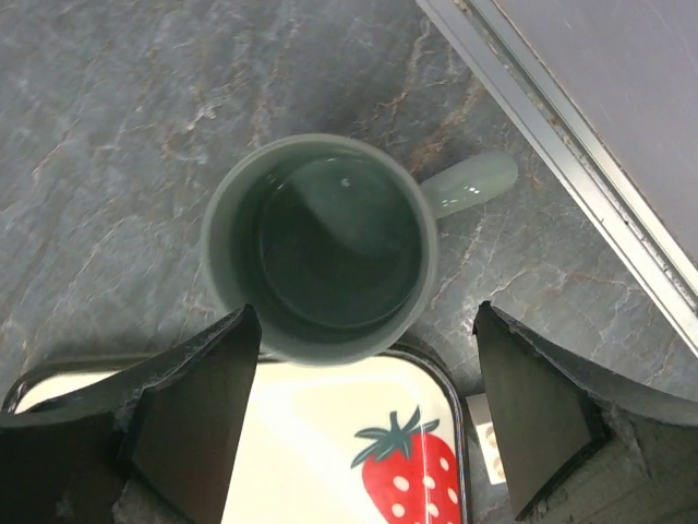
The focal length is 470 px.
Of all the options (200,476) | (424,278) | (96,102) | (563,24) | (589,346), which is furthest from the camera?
(96,102)

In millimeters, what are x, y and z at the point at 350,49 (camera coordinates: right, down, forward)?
(1, -115, 255)

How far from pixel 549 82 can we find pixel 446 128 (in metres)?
0.07

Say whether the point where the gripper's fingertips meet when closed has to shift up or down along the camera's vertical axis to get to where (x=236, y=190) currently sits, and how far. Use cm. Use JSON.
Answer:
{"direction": "up", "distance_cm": 4.6}

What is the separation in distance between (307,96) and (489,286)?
5.68 inches

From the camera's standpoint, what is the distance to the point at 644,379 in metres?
0.25

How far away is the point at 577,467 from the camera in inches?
2.93

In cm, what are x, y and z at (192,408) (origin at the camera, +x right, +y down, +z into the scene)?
(-3.1, 2.9, 9.5)

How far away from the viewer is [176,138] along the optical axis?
270 millimetres

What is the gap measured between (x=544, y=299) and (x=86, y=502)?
0.778ft

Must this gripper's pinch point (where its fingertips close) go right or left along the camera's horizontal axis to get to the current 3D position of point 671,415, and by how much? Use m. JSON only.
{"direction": "right", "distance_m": 0.039}

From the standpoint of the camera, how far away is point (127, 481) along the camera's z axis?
71 millimetres

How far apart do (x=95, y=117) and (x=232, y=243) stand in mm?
140

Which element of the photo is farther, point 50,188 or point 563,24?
point 50,188

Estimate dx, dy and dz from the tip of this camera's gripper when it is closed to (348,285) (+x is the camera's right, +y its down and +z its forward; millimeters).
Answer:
(-6, -4, 109)

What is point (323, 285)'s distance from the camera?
0.26 m

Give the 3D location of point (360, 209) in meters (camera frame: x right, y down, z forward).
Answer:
(0.007, -0.028, 0.254)

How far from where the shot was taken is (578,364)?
0.308 ft

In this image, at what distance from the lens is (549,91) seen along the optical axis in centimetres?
25.9

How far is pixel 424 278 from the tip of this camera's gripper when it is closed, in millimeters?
36

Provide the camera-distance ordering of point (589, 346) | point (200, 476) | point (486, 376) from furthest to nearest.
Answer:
point (589, 346) > point (486, 376) > point (200, 476)

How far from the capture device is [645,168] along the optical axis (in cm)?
23.8

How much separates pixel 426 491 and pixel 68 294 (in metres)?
0.24

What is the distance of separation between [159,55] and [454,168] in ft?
0.58

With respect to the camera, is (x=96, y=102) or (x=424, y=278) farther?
(x=96, y=102)

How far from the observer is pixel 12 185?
0.932ft
